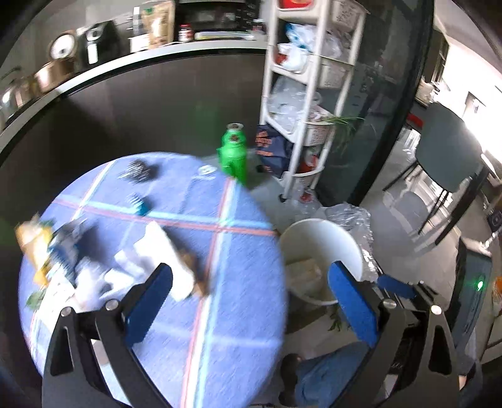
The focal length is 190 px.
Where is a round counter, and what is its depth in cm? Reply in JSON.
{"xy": [238, 314], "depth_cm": 21.2}
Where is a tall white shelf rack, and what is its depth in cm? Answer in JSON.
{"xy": [298, 72], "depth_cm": 60.2}
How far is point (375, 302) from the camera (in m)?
0.068
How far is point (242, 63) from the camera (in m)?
0.860
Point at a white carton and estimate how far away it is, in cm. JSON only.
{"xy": [166, 251], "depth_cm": 23.1}
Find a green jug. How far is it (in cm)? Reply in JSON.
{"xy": [234, 154], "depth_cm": 88.4}
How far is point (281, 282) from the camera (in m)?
0.242
